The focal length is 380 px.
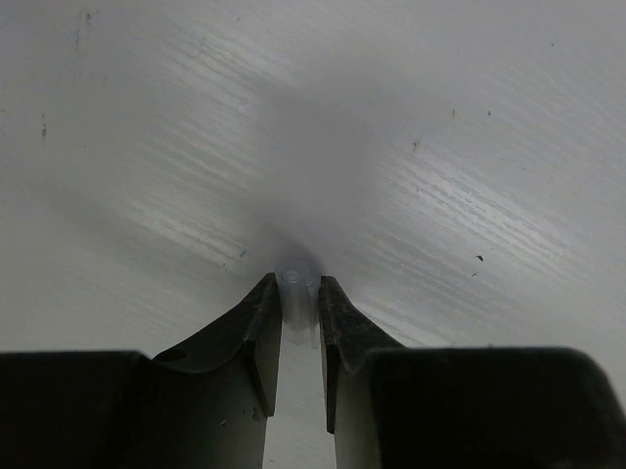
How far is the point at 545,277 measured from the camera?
156mm

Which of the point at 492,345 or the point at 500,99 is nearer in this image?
the point at 500,99

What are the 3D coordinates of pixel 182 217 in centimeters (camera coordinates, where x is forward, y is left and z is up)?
(14.3, 5.0, 0.8)

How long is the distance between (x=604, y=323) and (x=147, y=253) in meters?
0.193

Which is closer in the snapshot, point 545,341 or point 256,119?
point 256,119

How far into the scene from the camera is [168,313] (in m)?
0.155

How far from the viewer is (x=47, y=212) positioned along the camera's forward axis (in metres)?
0.141

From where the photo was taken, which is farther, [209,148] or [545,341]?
[545,341]

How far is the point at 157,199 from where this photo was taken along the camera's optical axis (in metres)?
0.141

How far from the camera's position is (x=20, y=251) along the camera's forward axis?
0.145 meters

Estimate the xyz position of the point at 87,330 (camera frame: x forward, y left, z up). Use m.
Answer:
(0.156, 0.094, -0.037)

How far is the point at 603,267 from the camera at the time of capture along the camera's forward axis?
15.5 cm

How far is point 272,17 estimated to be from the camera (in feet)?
0.411

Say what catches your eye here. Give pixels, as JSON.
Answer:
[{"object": "small clear cap", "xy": [296, 278]}]

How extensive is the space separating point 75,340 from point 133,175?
2.97 inches

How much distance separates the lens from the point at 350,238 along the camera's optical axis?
5.83 inches

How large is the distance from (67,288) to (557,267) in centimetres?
19.7

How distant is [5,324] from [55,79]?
10.0 centimetres
